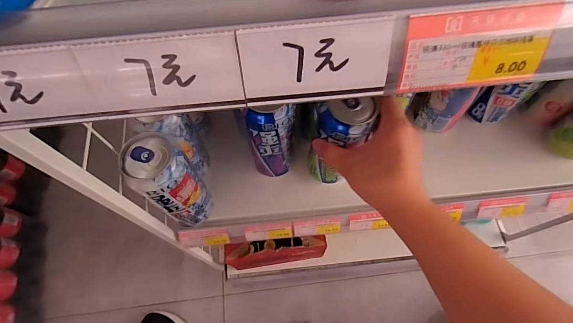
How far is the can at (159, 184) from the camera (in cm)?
37.3
